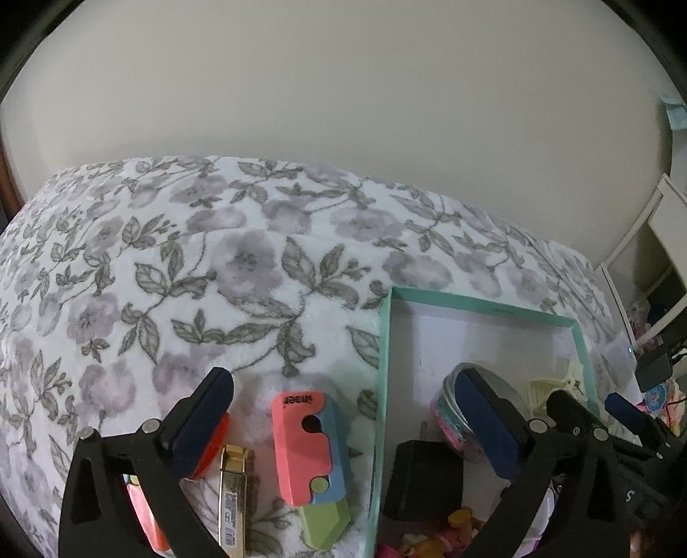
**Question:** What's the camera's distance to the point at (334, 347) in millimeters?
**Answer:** 190

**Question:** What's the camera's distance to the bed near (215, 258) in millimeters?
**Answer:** 218

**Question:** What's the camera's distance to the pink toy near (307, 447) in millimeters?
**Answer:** 130

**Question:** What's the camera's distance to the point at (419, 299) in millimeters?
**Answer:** 200

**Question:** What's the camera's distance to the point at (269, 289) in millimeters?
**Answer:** 209

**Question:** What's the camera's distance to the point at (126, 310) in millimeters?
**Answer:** 174

